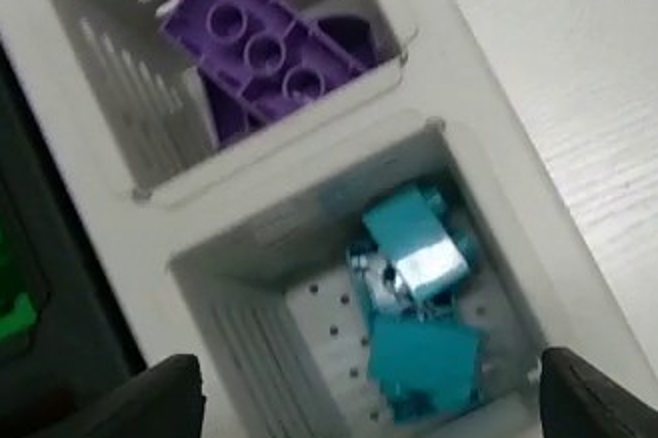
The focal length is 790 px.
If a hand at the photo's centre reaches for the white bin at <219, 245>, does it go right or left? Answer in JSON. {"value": "left"}
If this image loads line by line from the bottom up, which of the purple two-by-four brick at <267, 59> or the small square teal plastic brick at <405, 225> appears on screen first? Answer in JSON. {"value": "the small square teal plastic brick"}
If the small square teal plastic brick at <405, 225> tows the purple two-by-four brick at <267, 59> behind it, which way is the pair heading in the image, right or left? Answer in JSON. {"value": "right"}
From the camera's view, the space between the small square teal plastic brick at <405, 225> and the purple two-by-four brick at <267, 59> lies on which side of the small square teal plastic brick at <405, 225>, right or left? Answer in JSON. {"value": "left"}
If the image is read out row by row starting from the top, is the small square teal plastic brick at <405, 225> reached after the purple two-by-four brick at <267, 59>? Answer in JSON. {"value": "yes"}
